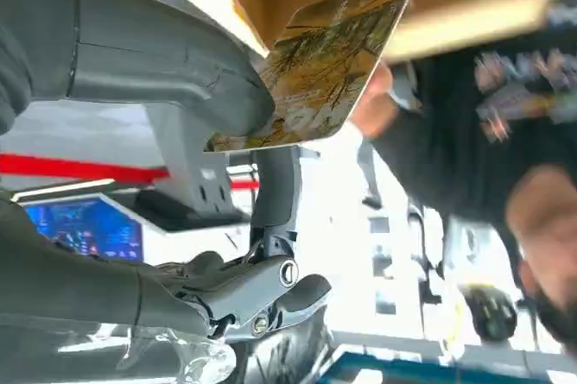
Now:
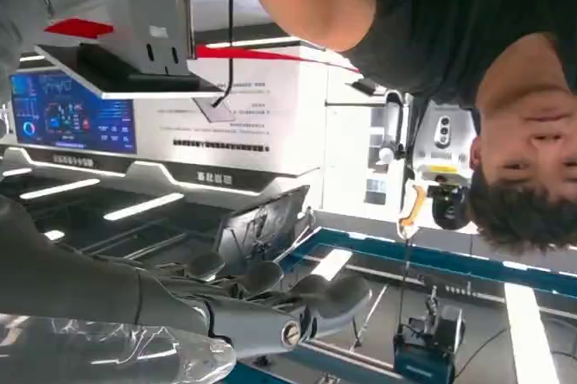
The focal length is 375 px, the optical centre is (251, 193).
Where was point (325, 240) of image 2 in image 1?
[349, 363]
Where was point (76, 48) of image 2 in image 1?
[135, 194]
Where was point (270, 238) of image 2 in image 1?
[294, 364]
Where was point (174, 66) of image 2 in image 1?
[222, 202]
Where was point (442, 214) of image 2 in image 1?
[485, 329]
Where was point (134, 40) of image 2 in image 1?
[189, 183]
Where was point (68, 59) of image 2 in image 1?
[127, 202]
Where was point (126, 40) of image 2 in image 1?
[182, 184]
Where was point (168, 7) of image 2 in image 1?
[214, 152]
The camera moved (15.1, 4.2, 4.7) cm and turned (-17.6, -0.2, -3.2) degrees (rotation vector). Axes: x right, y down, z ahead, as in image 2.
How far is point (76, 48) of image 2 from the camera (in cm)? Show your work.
In image 1: (135, 194)
Lens distortion: small
With the camera's turn undone = (135, 194) rotated by (17.6, 0.2, 3.2) degrees = (134, 68)
Disparity in x = 134 − 76 = 58 px
Pixels from centre = 134 − 251 = -117 px
Depth = (focal length × move right − pixels from centre × move ahead) ÷ disparity = (375 × 15.1 − (-117) × 4.7) ÷ 58 = (5662.5 − (-549.9)) ÷ 58 = 6212.4 ÷ 58 = 107.1 cm
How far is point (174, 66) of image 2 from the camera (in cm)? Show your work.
In image 1: (222, 202)
Lens distortion: small
With the camera's turn undone = (222, 202) rotated by (17.6, 0.2, 3.2) degrees = (225, 82)
Disparity in x = 225 − 174 = 51 px
Pixels from centre = 225 − 251 = -26 px
Depth = (focal length × move right − pixels from centre × move ahead) ÷ disparity = (375 × 15.1 − (-26) × 4.7) ÷ 51 = (5662.5 − (-122.2)) ÷ 51 = 5784.7 ÷ 51 = 113.4 cm
